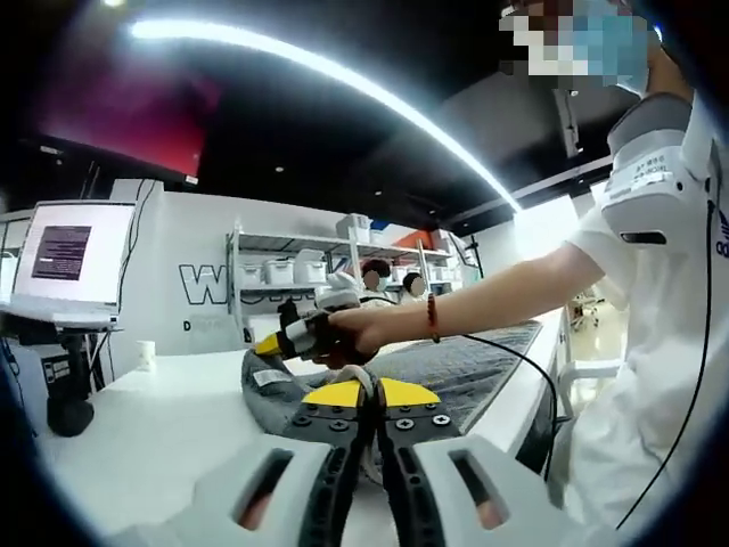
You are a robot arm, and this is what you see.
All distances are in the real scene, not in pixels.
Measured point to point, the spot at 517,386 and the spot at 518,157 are 4.50 meters apart.
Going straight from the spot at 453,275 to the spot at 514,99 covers 3.65 meters.
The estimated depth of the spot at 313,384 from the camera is 0.35 meters.
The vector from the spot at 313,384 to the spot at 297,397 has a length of 0.09 meters.
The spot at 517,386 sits 0.20 meters from the camera.
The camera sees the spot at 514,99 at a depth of 2.03 meters.
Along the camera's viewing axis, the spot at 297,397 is 0.26 meters out.
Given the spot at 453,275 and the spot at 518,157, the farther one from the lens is the spot at 453,275.
